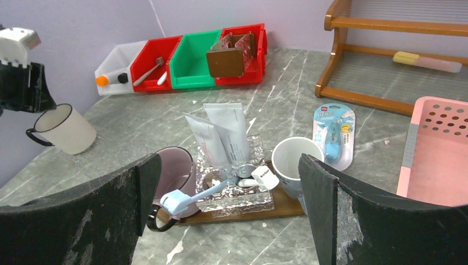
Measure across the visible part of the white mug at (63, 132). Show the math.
Actual size: about 9.8 cm
Opposite edges: (51, 146), (80, 114)
Apparent size = sqrt((80 - 51)^2 + (146 - 114)^2) = 43 px
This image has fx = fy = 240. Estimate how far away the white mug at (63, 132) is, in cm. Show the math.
Distance = focal length * actual size / apparent size = 240 * 9.8 / 43 = 54.7 cm
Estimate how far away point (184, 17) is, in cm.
80.8
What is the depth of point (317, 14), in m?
0.58
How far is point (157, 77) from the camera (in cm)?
72.6
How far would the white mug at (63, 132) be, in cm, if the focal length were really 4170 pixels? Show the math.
Distance = focal length * actual size / apparent size = 4170 * 9.8 / 43 = 950.4 cm
